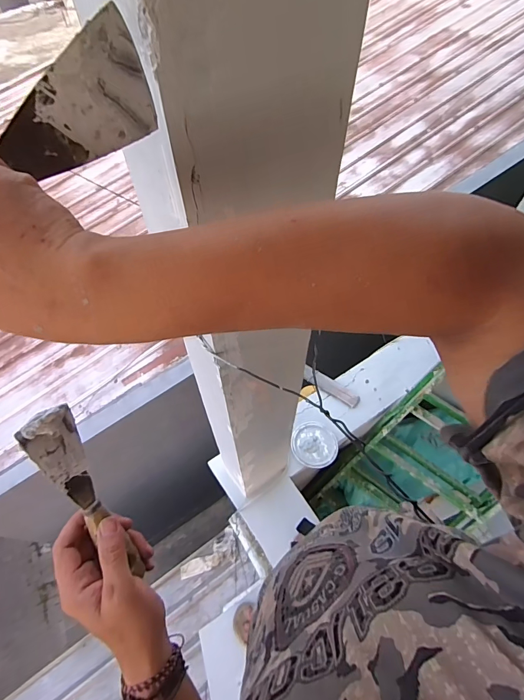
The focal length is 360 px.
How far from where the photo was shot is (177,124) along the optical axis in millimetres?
259

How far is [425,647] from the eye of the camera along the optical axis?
8.14 inches

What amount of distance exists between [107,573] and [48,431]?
125 mm

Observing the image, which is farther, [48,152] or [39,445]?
[39,445]

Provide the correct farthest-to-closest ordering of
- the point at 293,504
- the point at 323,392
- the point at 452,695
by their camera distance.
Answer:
the point at 323,392, the point at 293,504, the point at 452,695

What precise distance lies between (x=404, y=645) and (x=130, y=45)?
38.0 cm

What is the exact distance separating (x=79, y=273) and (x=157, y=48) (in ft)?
0.564

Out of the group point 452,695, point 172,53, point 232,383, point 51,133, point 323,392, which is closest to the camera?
point 452,695

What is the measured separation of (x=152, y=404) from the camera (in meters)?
2.706

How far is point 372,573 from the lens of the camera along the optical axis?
0.966 feet

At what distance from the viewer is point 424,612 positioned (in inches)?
8.88

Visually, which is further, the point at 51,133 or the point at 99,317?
the point at 51,133

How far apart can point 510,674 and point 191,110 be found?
370mm

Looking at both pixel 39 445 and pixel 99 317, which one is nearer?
pixel 99 317

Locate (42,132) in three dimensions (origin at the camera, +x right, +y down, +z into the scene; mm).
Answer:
(-124, -123, 195)

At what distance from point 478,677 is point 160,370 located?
278.9 centimetres

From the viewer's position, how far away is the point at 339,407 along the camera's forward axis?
1.547 meters

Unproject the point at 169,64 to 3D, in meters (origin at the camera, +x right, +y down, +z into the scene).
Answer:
(-0.061, -0.188, 0.230)

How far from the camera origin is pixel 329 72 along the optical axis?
0.320 meters

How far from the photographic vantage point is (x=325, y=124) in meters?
0.350

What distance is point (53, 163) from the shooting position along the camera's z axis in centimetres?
20.9

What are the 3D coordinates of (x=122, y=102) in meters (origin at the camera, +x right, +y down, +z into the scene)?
(-0.087, -0.154, 0.217)

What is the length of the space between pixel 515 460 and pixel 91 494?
12.55 inches
